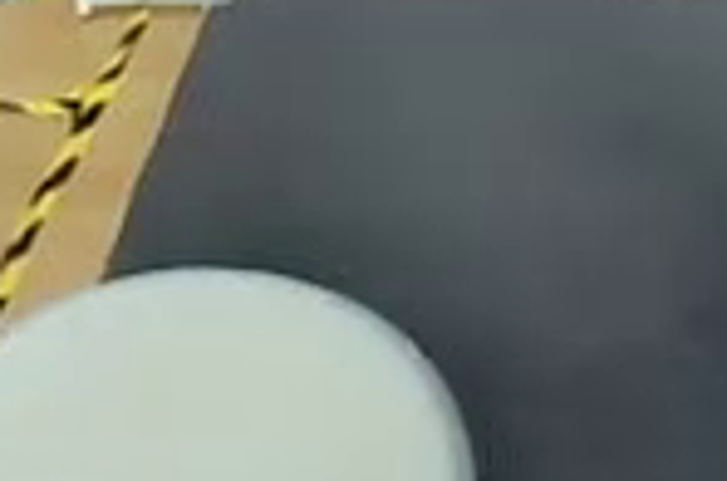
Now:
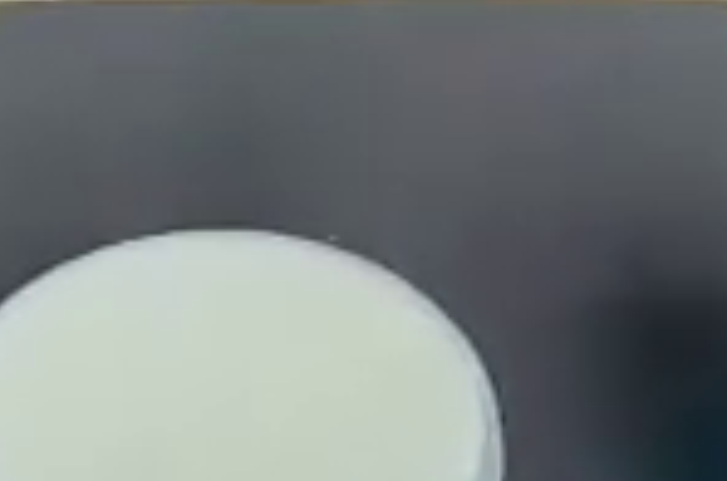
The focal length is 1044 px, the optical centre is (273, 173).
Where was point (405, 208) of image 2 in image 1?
out of view
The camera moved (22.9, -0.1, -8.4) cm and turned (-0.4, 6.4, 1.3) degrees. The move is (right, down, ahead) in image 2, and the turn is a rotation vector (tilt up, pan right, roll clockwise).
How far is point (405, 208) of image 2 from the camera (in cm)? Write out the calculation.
In image 1: out of view, so can't triangulate
Depth ≈ 48.9 cm
